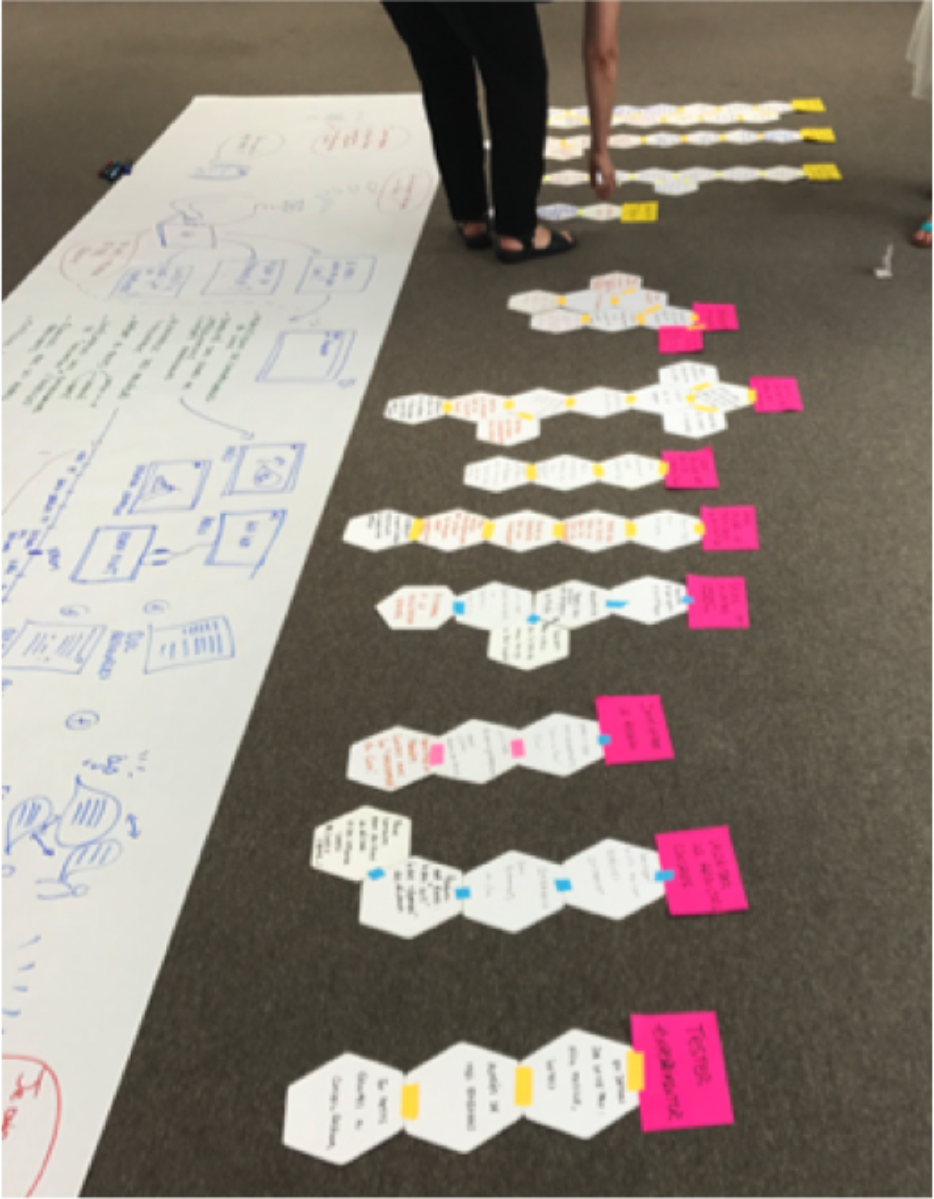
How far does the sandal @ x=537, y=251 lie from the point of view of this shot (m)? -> Close to 3.9 m.
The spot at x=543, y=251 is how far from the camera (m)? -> Close to 3.9 m.
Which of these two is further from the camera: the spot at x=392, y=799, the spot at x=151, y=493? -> the spot at x=151, y=493
